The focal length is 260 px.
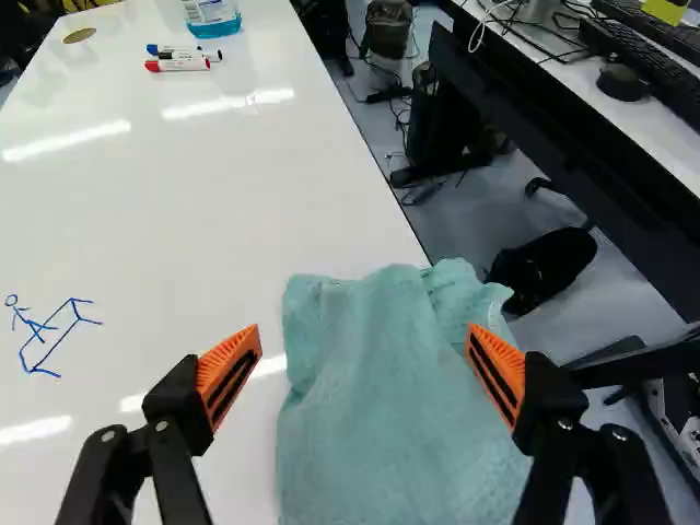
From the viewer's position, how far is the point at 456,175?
1.43 metres

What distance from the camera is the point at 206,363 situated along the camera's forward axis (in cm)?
13.1

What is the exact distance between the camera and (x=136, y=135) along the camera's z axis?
0.38 metres

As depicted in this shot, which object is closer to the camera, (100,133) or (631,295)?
(100,133)

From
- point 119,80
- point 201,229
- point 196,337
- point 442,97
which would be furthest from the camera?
point 442,97

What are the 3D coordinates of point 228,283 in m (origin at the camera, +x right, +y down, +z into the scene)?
(-0.137, 0.010, 0.268)

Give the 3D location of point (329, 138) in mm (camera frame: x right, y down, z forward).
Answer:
(-45, -196, 377)

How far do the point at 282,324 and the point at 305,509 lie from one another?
0.439ft

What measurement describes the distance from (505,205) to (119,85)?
4.832 ft

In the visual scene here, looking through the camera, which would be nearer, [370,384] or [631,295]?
[370,384]

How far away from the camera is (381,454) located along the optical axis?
0.16 meters

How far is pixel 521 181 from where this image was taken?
1415 mm

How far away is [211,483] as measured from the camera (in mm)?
190

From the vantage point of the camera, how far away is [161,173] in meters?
0.34

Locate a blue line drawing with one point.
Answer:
(53, 329)

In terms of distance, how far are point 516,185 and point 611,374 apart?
1.04m

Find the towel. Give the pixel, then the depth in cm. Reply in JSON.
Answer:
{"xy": [384, 421], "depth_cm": 17.1}

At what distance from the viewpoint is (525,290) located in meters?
0.93

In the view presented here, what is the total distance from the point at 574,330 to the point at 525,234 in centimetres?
47.3
